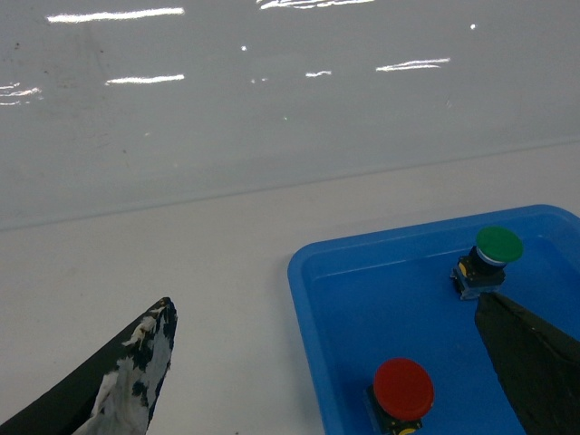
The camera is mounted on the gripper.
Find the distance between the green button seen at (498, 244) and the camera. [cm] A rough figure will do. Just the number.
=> 31
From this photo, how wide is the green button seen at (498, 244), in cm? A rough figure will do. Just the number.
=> 4
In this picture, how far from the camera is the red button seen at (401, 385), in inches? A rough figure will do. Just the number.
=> 9
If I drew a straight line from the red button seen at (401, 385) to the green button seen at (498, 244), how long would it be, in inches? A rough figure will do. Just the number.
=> 6
